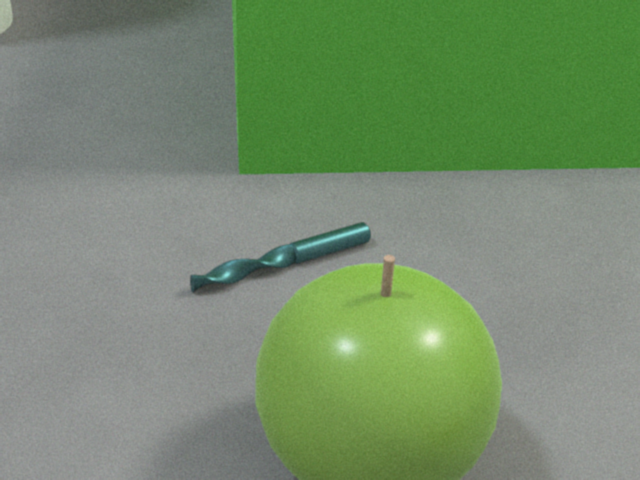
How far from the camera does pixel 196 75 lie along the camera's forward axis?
43.2 cm

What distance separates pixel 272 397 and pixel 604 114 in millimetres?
215

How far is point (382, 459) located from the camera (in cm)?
19.2

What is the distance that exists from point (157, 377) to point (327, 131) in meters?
0.132

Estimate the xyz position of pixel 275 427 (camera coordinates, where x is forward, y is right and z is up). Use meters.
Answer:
(0.204, -0.010, -0.043)

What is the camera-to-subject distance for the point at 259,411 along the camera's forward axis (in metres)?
0.213

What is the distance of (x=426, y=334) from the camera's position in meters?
0.196

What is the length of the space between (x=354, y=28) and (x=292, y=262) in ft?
0.297

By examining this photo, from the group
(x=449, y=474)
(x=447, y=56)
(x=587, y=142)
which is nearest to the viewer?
(x=449, y=474)

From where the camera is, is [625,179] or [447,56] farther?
[625,179]

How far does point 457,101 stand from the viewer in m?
0.346

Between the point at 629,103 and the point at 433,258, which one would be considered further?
the point at 629,103

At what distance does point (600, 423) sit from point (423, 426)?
0.268ft

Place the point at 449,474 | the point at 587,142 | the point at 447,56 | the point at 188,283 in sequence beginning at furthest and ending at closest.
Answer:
the point at 587,142 → the point at 447,56 → the point at 188,283 → the point at 449,474

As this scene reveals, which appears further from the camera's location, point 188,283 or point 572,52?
point 572,52

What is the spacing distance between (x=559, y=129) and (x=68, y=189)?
0.196 m

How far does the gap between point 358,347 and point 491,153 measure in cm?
18.8

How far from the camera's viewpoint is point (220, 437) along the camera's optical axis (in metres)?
0.240

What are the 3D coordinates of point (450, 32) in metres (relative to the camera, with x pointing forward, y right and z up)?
(0.329, 0.048, 0.077)

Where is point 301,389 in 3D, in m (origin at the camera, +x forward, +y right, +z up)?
(0.196, -0.004, -0.033)

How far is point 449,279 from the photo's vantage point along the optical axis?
0.992 ft

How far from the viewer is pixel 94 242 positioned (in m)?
0.313

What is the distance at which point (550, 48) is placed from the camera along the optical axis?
13.26 inches
